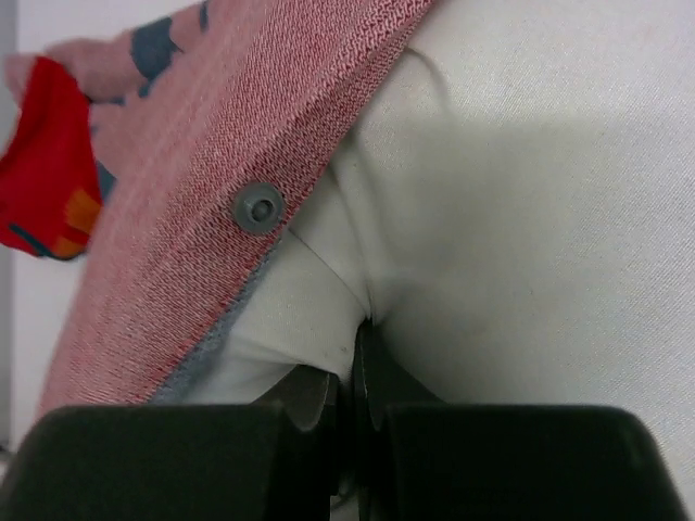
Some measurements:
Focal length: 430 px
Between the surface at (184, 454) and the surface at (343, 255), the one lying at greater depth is the surface at (343, 255).
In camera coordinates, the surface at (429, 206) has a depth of one hundred twelve millimetres.
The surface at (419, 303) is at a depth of one hundred twenty-three millimetres.
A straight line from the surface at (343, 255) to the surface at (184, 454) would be eighty-seven millimetres long.
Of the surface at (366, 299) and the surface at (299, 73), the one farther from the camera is the surface at (366, 299).
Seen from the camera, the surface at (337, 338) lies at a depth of one hundred fourteen millimetres.
